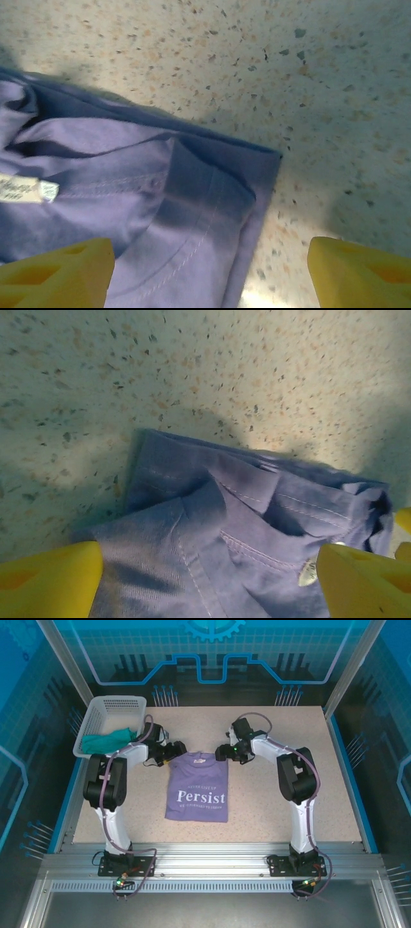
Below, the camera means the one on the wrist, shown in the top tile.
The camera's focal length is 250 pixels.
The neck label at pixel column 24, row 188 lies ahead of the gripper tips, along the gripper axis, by 4.2 cm.
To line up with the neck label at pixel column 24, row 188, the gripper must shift left.
